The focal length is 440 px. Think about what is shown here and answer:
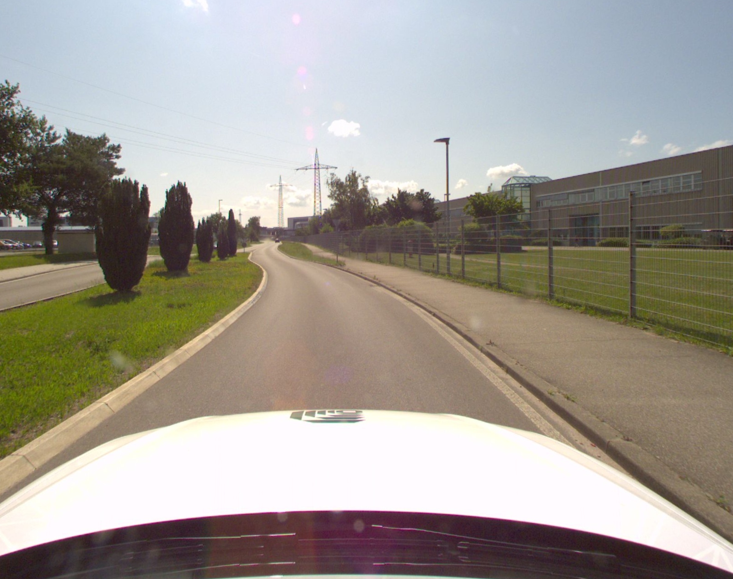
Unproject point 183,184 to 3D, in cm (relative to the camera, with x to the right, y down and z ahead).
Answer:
(-809, -455, 1837)

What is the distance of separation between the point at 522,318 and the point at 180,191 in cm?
1532

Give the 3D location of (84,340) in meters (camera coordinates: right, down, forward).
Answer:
(-4.38, 0.78, 6.56)

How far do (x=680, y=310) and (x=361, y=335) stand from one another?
528 cm

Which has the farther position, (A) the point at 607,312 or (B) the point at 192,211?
(B) the point at 192,211

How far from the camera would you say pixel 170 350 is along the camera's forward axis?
19.0 feet

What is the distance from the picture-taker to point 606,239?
8210 millimetres

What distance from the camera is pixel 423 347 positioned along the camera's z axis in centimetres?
681

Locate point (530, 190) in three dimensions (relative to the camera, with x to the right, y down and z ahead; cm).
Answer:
(2891, -1775, 8203)

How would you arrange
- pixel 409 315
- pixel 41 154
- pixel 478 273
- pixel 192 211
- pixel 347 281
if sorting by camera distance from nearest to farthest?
pixel 409 315 < pixel 478 273 < pixel 347 281 < pixel 192 211 < pixel 41 154

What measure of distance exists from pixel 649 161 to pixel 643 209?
191 ft

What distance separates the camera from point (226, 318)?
8367 millimetres

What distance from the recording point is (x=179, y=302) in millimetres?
9922

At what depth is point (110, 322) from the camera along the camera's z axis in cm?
781

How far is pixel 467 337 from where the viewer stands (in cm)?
716

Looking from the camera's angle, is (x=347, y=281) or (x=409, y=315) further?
(x=347, y=281)

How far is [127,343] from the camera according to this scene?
6.23 metres

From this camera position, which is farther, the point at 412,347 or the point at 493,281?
the point at 493,281

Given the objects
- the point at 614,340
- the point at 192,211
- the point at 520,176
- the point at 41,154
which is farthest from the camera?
the point at 520,176

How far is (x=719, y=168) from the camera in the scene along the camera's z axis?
48197 millimetres

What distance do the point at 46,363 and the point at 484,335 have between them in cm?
604

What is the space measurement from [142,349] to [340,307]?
542cm

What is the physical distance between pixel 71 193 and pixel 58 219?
556 centimetres
